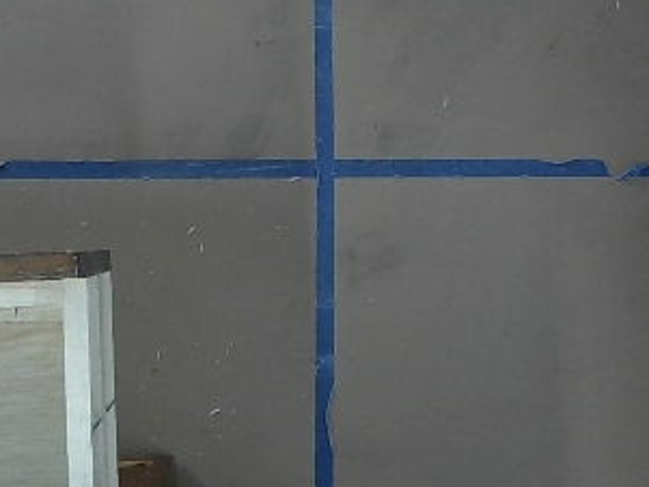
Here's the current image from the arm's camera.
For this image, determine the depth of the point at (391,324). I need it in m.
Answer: 0.553 m.
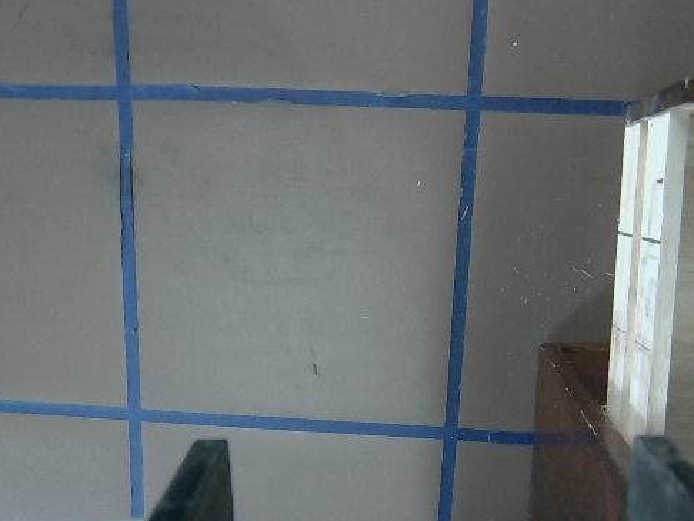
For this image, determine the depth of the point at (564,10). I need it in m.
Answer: 0.429 m.
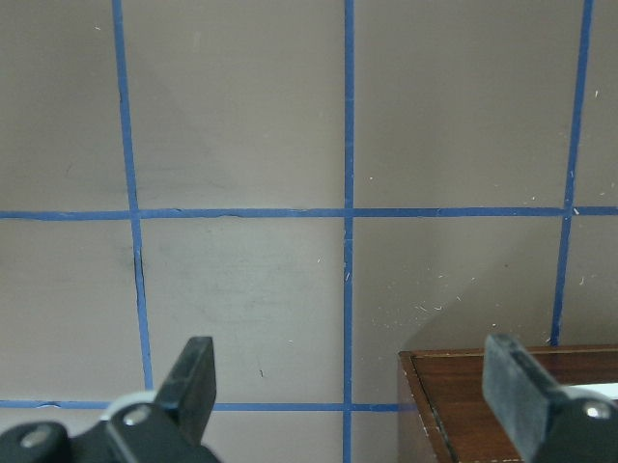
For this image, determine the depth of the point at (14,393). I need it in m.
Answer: 0.547 m.
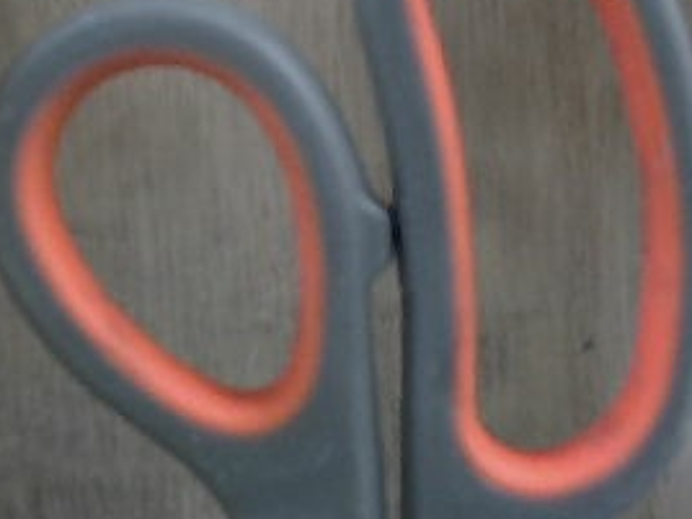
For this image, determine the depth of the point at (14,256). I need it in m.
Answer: 0.127 m.
